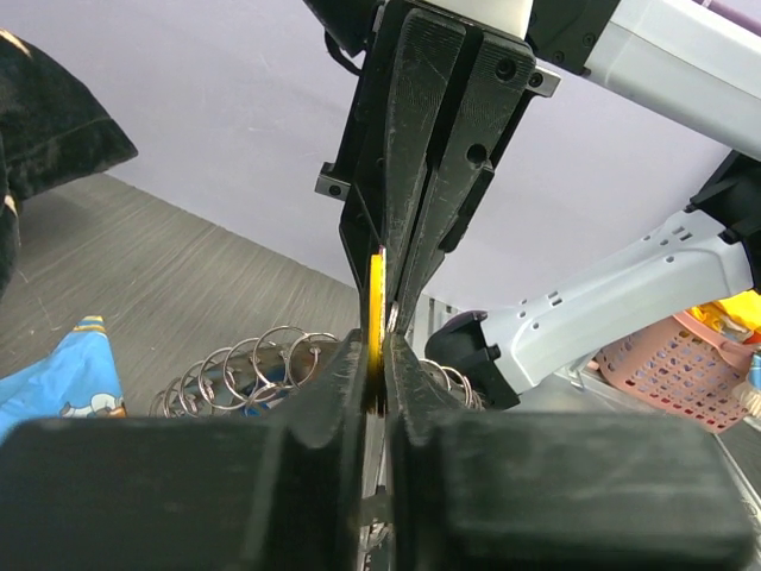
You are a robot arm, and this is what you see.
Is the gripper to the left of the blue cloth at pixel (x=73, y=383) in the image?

no

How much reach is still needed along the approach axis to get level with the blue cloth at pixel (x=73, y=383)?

9.0 centimetres

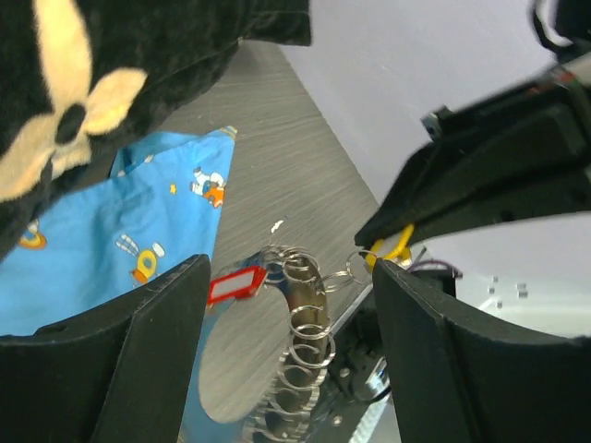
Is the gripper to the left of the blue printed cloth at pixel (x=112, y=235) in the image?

no

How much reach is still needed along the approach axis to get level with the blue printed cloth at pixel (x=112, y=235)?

11.3 centimetres

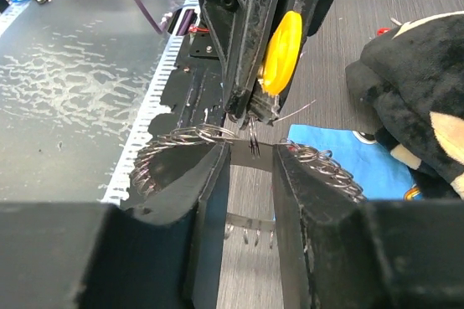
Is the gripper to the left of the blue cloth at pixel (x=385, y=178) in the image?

yes

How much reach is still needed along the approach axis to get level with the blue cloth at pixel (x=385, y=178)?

11.3 centimetres

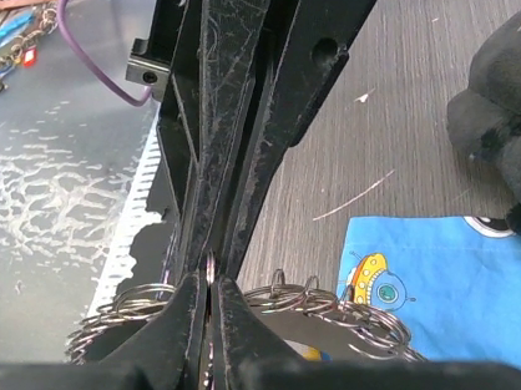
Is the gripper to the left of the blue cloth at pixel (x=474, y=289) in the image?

yes

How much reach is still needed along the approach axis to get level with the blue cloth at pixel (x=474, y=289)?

9.6 centimetres

